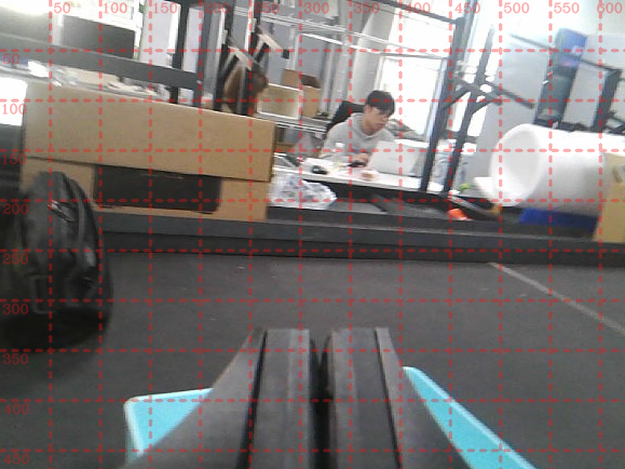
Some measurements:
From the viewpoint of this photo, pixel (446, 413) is 22.8 in away.
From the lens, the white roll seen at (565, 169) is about 72.3 in away.
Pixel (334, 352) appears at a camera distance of 3.9 in.
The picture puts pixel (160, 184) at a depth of 43.6 in.
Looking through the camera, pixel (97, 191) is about 41.6 in away.
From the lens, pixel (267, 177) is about 46.1 in away.
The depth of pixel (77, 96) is 38.8 in.
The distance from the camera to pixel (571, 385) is 33.9 in.
